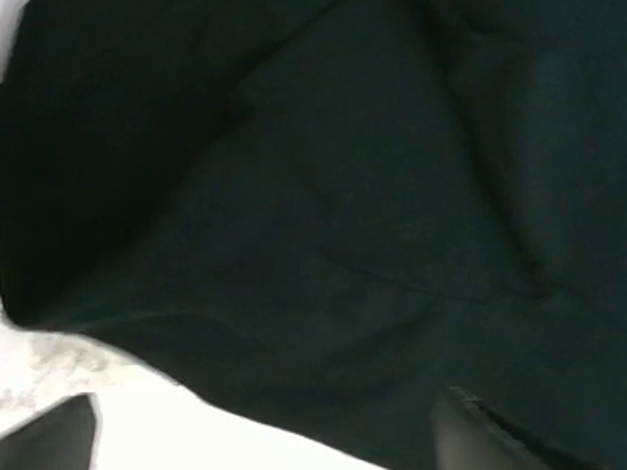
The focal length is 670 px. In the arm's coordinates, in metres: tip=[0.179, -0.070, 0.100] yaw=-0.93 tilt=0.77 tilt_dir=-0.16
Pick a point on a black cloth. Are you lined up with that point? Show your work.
Black cloth: pixel (340, 168)
Where the gripper would land if lowered straight down: (117, 309)
Gap right in the image ≈ 0.096 m
Gap up in the image ≈ 0.035 m
Image right, in the arm's axes = (cos(yaw), sin(yaw)) = (cos(-0.93), sin(-0.93)) = (0.598, -0.802)
Image up, in the arm's axes = (-sin(yaw), cos(yaw)) = (0.802, 0.598)
Move = gap right × image right + gap up × image up = 0.096 × (0.598, -0.802) + 0.035 × (0.802, 0.598) = (0.085, -0.056) m
New position = tip + move = (0.179, -0.070) + (0.085, -0.056) = (0.264, -0.126) m
Distance to move = √(0.085² + (-0.056)²) = 0.102 m
Lined up (within 0.02 m)? 0.102 ≥ 0.02, so no
